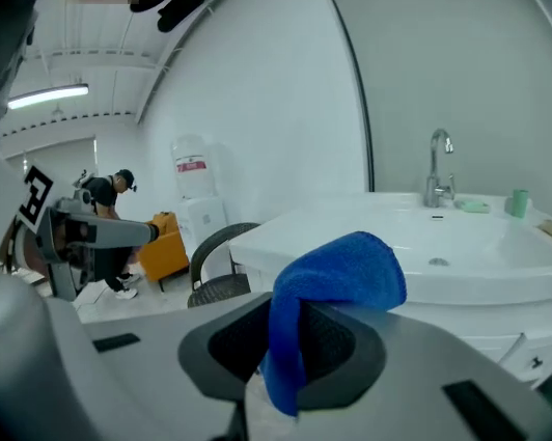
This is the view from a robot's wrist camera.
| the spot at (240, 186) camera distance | 107.2 cm |
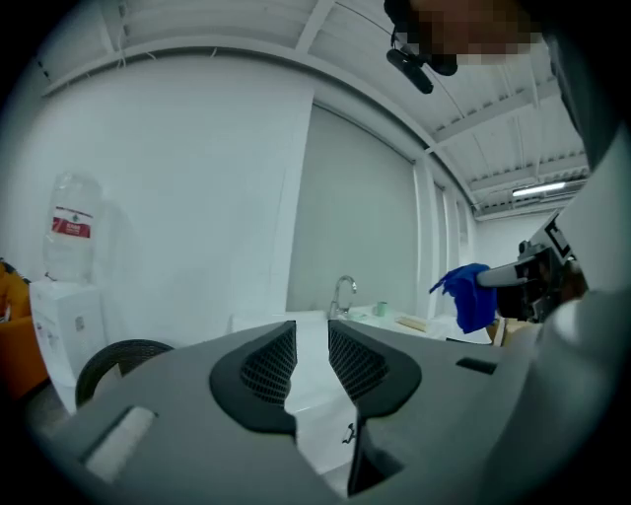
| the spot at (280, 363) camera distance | 8.5 cm |
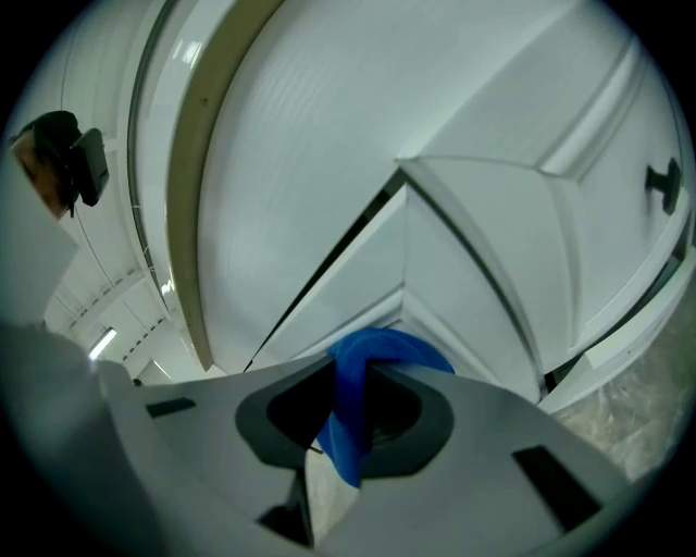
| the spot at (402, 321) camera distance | 9.3 cm |
